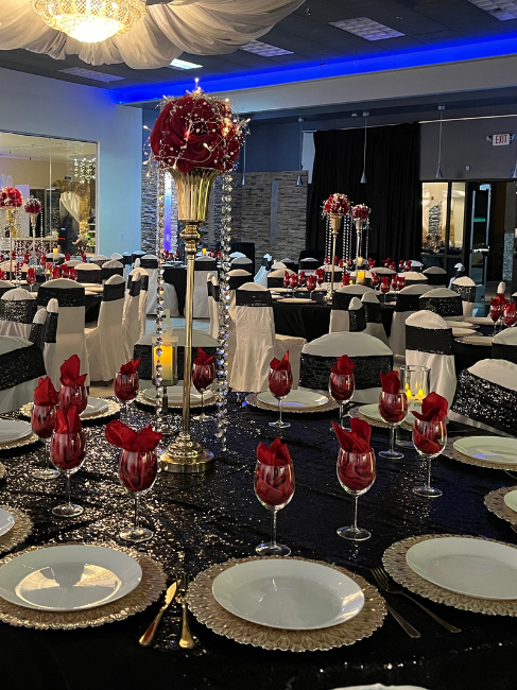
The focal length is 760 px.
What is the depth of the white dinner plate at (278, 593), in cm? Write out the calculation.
Opposite edges: (212, 593), (363, 594)
Real size ~ 26.1 cm
Apparent size = sqrt((363 - 212)**2 + (594 - 593)**2) = 151 px
Depth = focal length * real size / apparent size = 760 * 26.1 / 151 = 131.4 cm
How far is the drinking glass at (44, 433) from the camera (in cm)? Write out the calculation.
Opposite edges: (45, 405), (46, 479)
Real size ~ 17.3 cm
Apparent size = sqrt((46 - 45)**2 + (479 - 405)**2) = 74 px
Depth = focal length * real size / apparent size = 760 * 17.3 / 74 = 177.7 cm
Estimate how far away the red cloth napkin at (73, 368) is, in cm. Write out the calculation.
Opposite edges: (73, 354), (73, 387)
Real size ~ 8.4 cm
Apparent size = 387 - 354 = 33 px
Depth = focal length * real size / apparent size = 760 * 8.4 / 33 = 193.5 cm
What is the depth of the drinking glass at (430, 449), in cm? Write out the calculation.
Opposite edges: (429, 421), (429, 497)
Real size ~ 17.8 cm
Apparent size = 497 - 421 = 76 px
Depth = focal length * real size / apparent size = 760 * 17.8 / 76 = 178.0 cm
